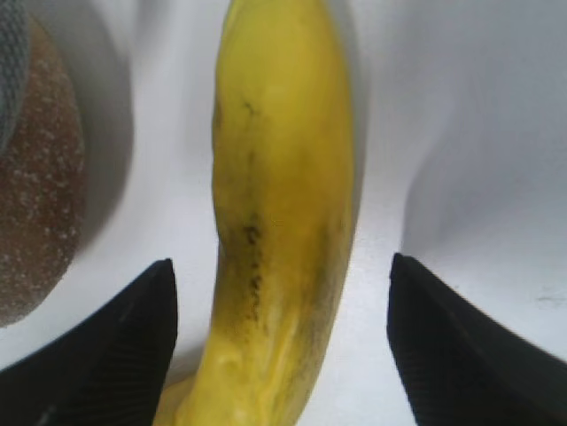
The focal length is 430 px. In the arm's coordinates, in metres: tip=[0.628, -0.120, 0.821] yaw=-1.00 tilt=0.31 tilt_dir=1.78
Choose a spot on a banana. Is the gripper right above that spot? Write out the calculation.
Banana: at (284, 161)
Going straight down, the gripper lands at: (281, 288)
Gap right in the image ≈ 0.002 m
Gap up in the image ≈ 0.038 m
Image right, in the arm's axes = (cos(yaw), sin(yaw)) = (cos(-1.00), sin(-1.00)) = (0.540, -0.841)
Image up, in the arm's axes = (-sin(yaw), cos(yaw)) = (0.841, 0.540)
Move = gap right × image right + gap up × image up = 0.002 × (0.540, -0.841) + 0.038 × (0.841, 0.540) = (0.033, 0.019) m
New position = tip + move = (0.628, -0.120) + (0.033, 0.019) = (0.661, -0.101) m
Length of the move = √(0.033² + 0.019²) = 0.038 m
Lined up (within 0.02 m)? 0.038 ≥ 0.02, so no
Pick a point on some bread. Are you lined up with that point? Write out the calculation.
Bread: at (42, 161)
Going straight down, the gripper lands at: (281, 288)
Gap right in the image ≈ -0.068 m
Gap up in the image ≈ 0.033 m
Image right, in the arm's axes = (cos(yaw), sin(yaw)) = (cos(-1.00), sin(-1.00)) = (0.540, -0.841)
Image up, in the arm's axes = (-sin(yaw), cos(yaw)) = (0.841, 0.540)
Move = gap right × image right + gap up × image up = -0.068 × (0.540, -0.841) + 0.033 × (0.841, 0.540) = (-0.009, 0.075) m
New position = tip + move = (0.628, -0.120) + (-0.009, 0.075) = (0.619, -0.045) m
Length of the move = √((-0.009)² + 0.075²) = 0.076 m
Lined up (within 0.02 m)? 0.076 ≥ 0.02, so no
